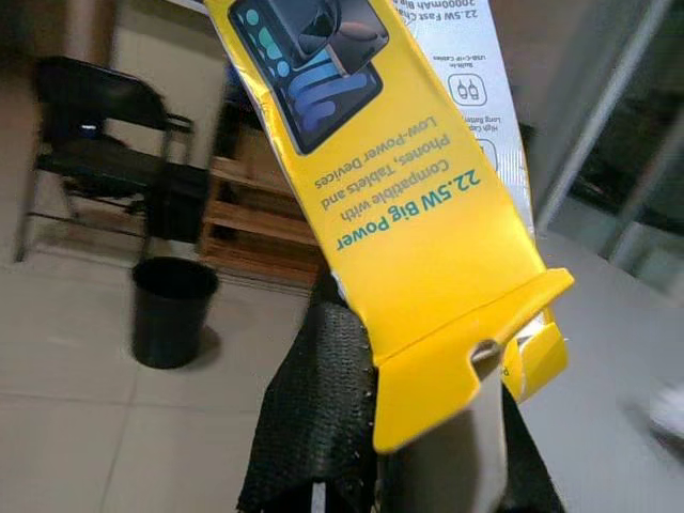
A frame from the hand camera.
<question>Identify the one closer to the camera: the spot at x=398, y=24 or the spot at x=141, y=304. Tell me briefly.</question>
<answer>Looks like the spot at x=398, y=24.</answer>
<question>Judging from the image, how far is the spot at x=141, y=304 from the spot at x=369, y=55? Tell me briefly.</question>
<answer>About 1079 mm.</answer>
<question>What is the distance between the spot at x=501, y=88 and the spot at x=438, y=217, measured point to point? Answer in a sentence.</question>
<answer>My estimate is 56 mm.</answer>
